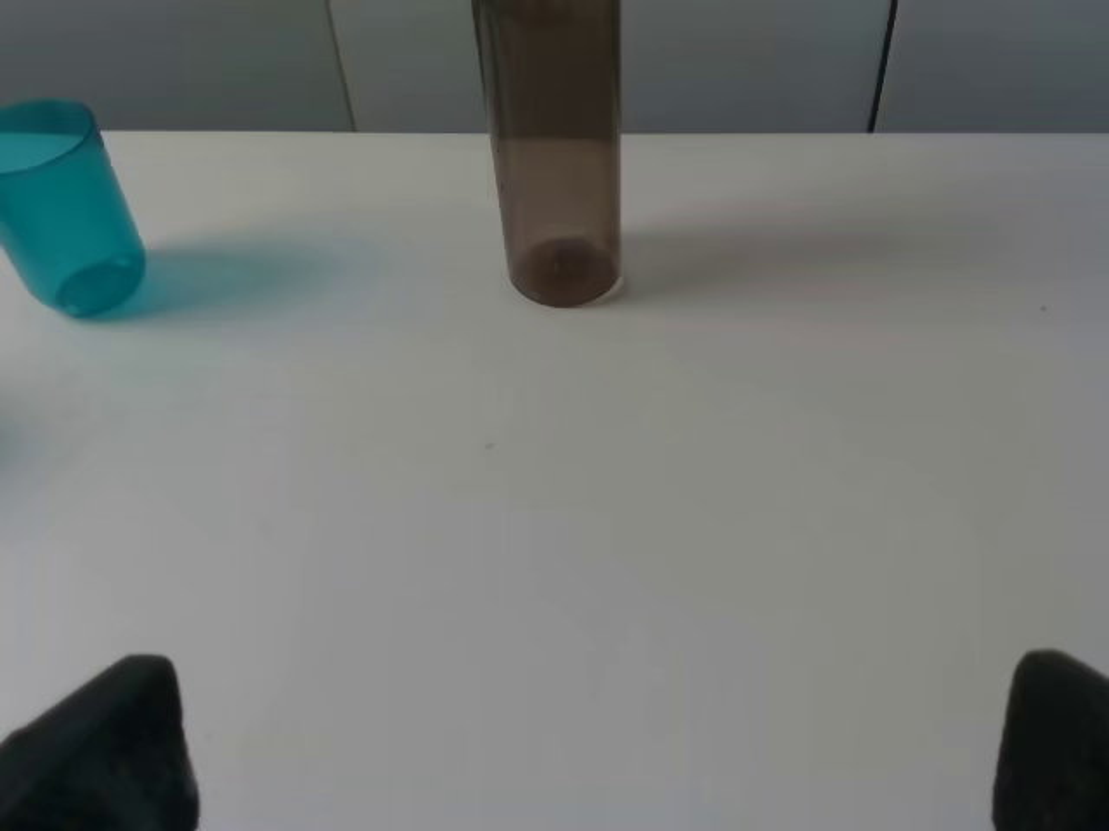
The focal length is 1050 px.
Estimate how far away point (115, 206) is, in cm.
54.0
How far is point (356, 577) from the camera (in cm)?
44.6
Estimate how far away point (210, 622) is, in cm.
43.4
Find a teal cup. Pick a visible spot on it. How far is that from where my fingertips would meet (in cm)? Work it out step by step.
Where the fingertips would meet: at (580, 680), depth ≈ 12.0 cm
Teal cup: at (68, 206), depth ≈ 51.4 cm
Ahead = object depth - fingertip depth = 51.4 - 12.0 = 39.4 cm
Right of the fingertips ≈ -23.9 cm
Down from the fingertips ≈ -13.2 cm
Distance = sqrt(ahead^2 + right^2 + down^2) = sqrt(39.4^2 + (-23.9)^2 + (-13.2)^2) = 47.9 cm
